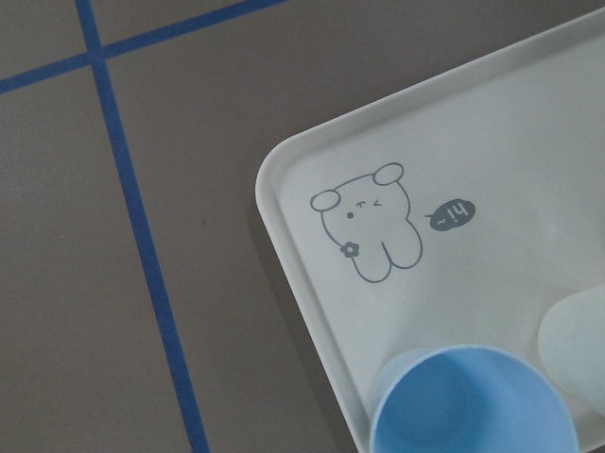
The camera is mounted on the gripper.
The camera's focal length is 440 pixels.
Query: Now find how far the rabbit drawing at (368, 222) is from the blue cup at (474, 405). Measure in inches.
Result: 5 inches
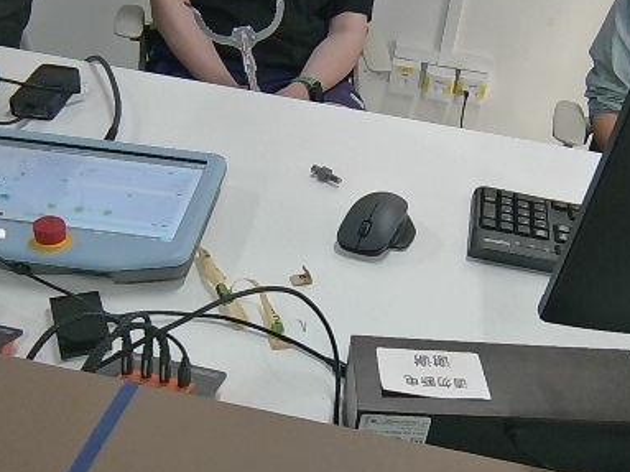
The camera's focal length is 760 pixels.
Query: Now find how far the spot at pixel (30, 267) is from the spot at pixel (50, 127). Measure in inches.
Result: 12 inches
